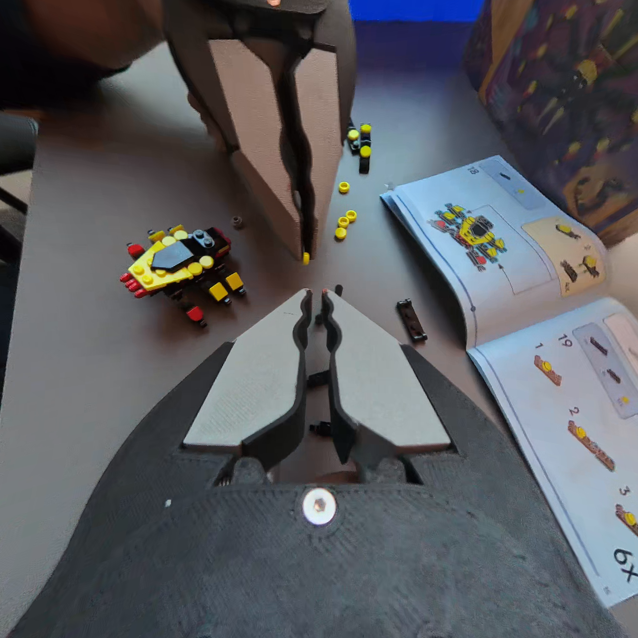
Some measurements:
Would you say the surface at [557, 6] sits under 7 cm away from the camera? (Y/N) N.
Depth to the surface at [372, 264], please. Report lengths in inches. 7.5 in.
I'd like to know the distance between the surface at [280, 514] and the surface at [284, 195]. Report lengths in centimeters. 13.8 cm.
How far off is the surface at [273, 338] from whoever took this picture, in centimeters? 9.8 cm.
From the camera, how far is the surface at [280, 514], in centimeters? 4.9 cm.
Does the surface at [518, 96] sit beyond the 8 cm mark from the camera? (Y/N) Y.
